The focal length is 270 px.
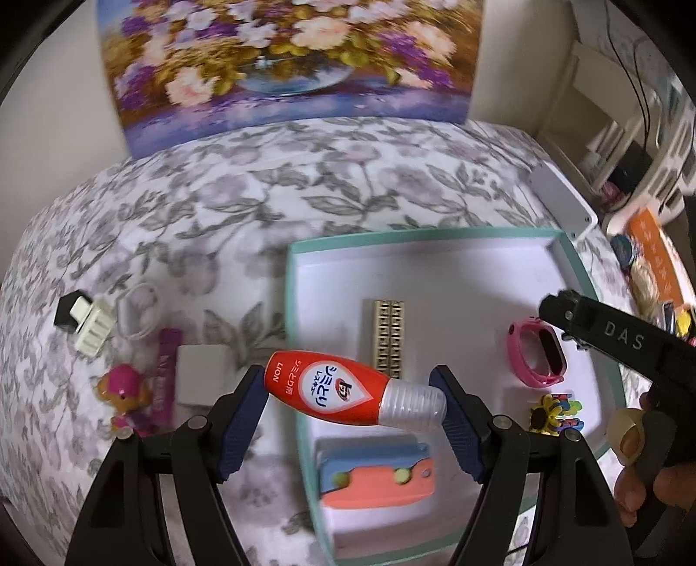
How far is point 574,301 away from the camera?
0.125 meters

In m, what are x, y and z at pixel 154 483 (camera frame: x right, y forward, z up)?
(-0.063, 0.053, -0.060)

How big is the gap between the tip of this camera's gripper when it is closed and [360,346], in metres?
0.061

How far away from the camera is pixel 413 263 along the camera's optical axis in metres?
0.222

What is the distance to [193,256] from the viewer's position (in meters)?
0.224

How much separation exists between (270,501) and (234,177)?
1.009 feet

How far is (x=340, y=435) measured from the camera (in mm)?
163

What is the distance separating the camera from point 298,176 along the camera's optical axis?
0.267m

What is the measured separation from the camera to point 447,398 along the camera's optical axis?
0.089 m

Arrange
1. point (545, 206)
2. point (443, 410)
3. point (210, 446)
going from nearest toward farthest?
point (210, 446)
point (443, 410)
point (545, 206)

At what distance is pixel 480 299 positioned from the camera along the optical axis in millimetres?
210

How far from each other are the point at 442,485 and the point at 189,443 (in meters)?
0.168

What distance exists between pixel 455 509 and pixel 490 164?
15.85 inches

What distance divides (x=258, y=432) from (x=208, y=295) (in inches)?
4.74

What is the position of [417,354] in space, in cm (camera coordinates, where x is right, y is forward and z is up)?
(5.2, 18.9, -4.1)

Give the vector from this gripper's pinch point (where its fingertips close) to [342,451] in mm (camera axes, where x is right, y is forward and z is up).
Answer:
(-2, 17, -60)

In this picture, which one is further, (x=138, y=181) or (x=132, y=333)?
(x=138, y=181)

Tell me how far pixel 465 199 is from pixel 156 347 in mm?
346

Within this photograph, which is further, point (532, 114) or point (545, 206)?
point (532, 114)

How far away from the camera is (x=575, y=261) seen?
210 millimetres

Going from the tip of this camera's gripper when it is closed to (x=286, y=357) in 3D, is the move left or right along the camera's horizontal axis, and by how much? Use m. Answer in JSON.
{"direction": "left", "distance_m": 0.025}

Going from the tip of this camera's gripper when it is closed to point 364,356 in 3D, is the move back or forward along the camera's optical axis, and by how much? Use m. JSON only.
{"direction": "forward", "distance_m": 0.057}

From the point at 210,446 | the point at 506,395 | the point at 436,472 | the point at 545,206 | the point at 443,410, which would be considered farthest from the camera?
the point at 545,206

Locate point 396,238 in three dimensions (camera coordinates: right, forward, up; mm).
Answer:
(39, 208, 48)

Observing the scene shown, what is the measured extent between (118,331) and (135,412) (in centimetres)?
9.3

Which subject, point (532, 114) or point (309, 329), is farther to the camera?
point (532, 114)

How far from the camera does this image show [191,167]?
0.290 metres
